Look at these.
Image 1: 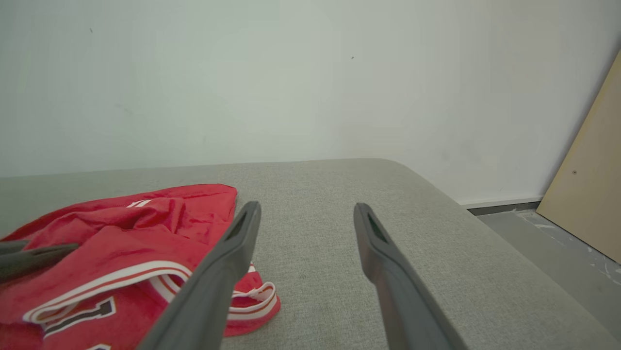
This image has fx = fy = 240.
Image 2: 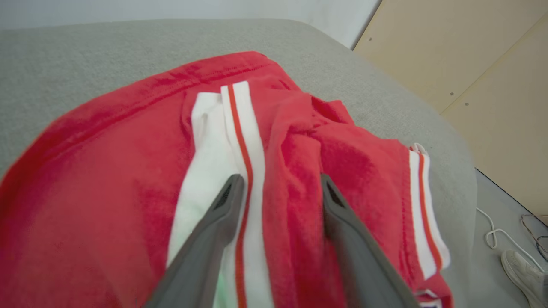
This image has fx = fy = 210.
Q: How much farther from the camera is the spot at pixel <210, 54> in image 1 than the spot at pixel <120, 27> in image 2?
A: 28.8 cm.
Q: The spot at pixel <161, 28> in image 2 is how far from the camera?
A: 26.9 cm.
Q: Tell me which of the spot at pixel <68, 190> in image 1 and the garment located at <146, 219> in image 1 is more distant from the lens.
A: The spot at pixel <68, 190> in image 1.
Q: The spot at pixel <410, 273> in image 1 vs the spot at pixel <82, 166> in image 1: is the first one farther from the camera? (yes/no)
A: No.
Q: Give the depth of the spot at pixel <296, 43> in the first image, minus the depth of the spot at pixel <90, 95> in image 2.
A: 39.6 cm.
